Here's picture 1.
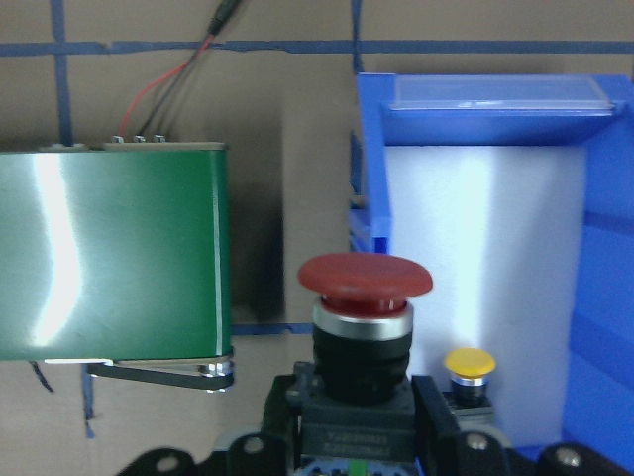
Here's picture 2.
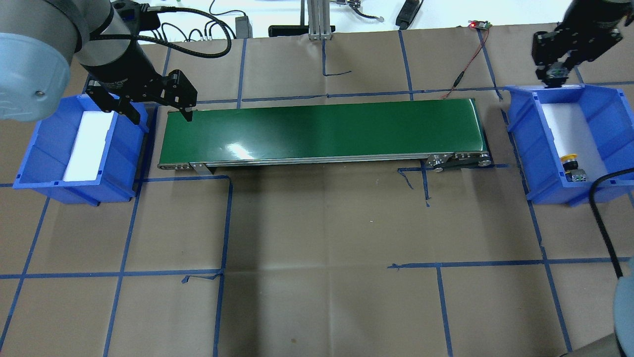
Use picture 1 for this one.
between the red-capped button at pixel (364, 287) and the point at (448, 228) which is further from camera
The point at (448, 228)
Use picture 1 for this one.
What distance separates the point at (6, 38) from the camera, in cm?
36.5 cm
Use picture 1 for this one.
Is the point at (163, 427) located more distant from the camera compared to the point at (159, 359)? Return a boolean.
True
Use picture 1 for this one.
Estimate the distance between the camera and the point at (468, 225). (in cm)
37.0 cm
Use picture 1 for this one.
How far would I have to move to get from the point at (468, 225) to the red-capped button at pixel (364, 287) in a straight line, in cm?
26.2 cm
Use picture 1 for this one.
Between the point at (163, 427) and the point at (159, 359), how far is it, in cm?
12.3 cm
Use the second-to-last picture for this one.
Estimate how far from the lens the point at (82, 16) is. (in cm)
36.5 cm
